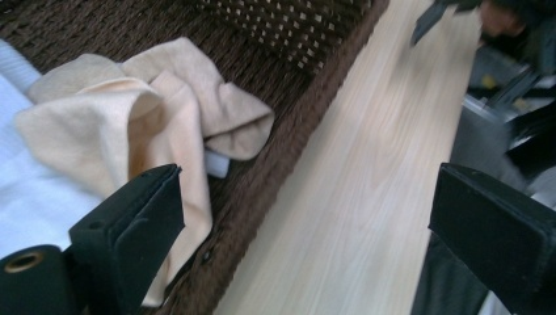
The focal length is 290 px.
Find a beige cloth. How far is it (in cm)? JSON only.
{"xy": [123, 121], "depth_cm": 14.6}
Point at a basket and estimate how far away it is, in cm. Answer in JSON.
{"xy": [282, 45], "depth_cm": 25.9}
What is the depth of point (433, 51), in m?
0.35
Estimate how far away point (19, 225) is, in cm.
18.0
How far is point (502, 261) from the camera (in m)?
0.07
